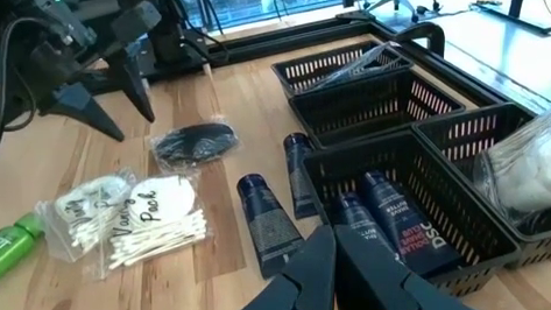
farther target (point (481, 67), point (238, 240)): point (481, 67)
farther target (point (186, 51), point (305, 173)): point (186, 51)
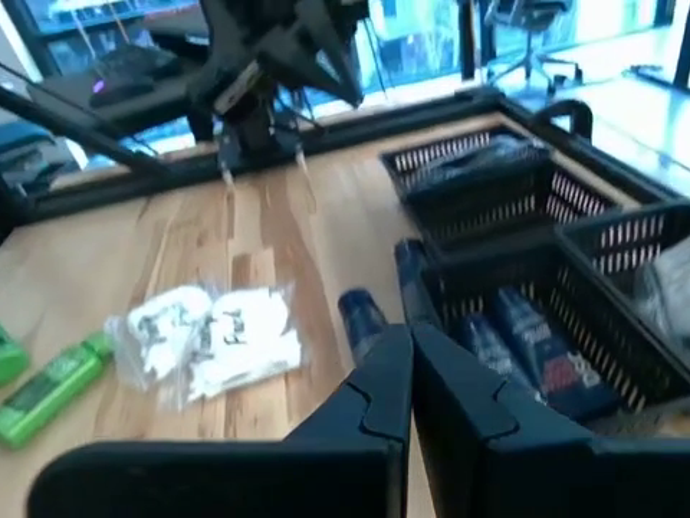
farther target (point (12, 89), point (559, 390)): point (12, 89)
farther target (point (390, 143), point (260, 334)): point (390, 143)
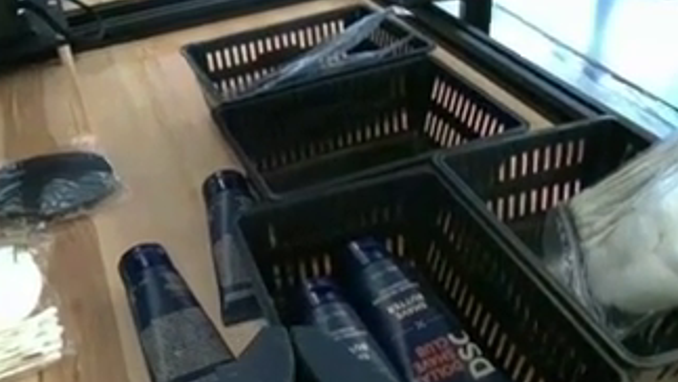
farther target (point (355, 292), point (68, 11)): point (68, 11)
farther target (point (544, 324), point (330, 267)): point (330, 267)
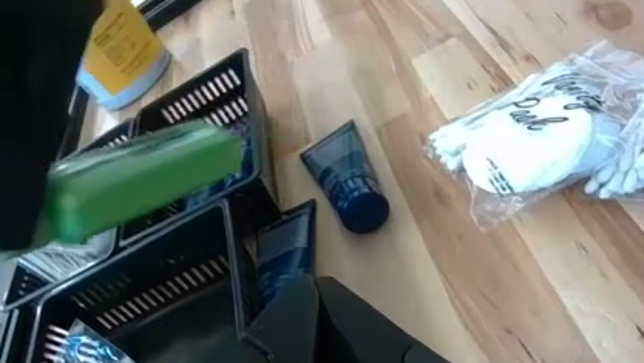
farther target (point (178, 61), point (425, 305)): point (178, 61)
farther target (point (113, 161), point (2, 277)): point (2, 277)
